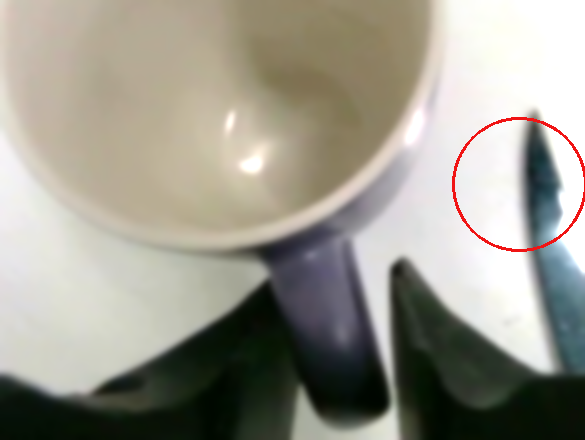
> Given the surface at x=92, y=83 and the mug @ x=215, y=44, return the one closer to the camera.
The surface at x=92, y=83.
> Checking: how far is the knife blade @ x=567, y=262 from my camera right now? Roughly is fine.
180 mm.
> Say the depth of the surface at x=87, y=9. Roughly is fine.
115 mm.
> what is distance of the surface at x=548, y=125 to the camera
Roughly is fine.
188 mm.
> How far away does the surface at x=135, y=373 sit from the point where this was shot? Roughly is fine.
87 mm.
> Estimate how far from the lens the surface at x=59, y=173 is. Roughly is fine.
100 mm.
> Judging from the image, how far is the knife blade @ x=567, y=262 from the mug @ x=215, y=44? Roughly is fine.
125 mm.
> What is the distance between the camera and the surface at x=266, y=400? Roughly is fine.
96 mm.
